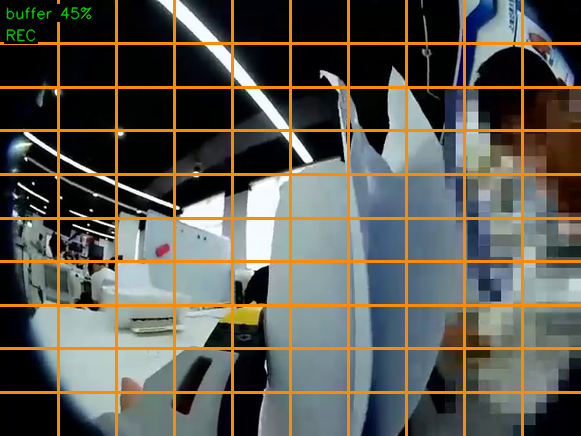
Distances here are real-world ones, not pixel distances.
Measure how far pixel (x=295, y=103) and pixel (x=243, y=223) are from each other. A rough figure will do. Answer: 2.3 m.
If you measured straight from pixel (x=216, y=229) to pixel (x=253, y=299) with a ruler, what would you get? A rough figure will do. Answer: 2.8 m.
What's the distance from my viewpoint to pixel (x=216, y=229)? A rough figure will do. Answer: 3.7 m.
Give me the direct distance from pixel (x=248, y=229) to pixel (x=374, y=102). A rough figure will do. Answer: 3.0 m.
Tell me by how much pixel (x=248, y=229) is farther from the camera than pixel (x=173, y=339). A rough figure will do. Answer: 3.0 m.
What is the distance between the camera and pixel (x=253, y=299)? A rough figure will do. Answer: 1.4 m.
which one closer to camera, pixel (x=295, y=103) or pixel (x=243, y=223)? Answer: Pixel (x=295, y=103).
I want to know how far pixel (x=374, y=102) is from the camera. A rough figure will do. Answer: 2.2 m.
